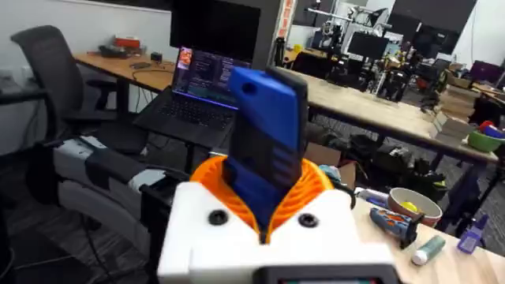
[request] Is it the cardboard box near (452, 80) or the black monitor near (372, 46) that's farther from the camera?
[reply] the black monitor
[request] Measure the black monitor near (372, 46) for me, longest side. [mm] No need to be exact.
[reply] around 506 millimetres
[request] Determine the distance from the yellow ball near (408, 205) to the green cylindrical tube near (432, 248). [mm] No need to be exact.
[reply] around 237 millimetres
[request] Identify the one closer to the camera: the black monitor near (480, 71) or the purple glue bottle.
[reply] the purple glue bottle
